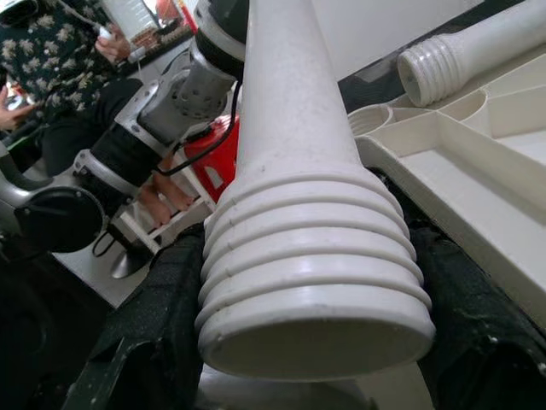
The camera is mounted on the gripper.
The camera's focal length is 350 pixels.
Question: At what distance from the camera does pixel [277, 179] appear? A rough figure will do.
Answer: 0.07 meters

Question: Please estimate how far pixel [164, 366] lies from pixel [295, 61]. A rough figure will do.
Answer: 0.09 meters

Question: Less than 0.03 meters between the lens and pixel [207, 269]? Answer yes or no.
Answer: no

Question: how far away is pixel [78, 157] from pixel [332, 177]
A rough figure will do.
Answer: 0.30 meters

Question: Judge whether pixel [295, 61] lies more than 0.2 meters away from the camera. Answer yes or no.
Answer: no

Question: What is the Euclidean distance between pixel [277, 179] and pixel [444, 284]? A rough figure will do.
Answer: 0.04 meters

